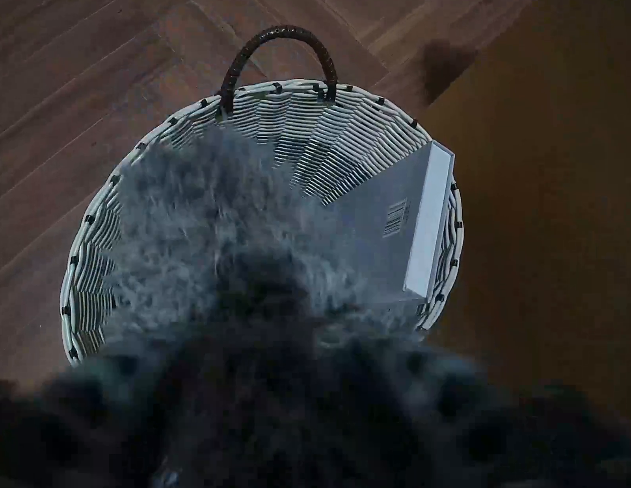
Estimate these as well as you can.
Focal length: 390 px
### i need the depth for the thin book at <393, 211>
1) 270 mm 2) 389 mm 3) 187 mm 4) 562 mm
2

### Find the real distance, not the image one, between the thin book at <393, 211> and the surface at <20, 187>.
1) 638 mm 2) 1273 mm 3) 2541 mm
1

### Need depth of the surface at <510, 20> from the camera.
1) 881 mm 2) 409 mm 3) 4098 mm 4) 1900 mm
1

### Tell me the distance from the camera to the surface at <59, 205>.
1) 607 mm 2) 936 mm
1

### I'm trying to figure out if the surface at <486, 188> or the surface at <279, 23> is closer to the camera. Which?
1) the surface at <279, 23> 2) the surface at <486, 188>
2

### Can you see whether the surface at <20, 187> or the surface at <291, 114> is farther from the camera?
1) the surface at <20, 187> 2) the surface at <291, 114>
1

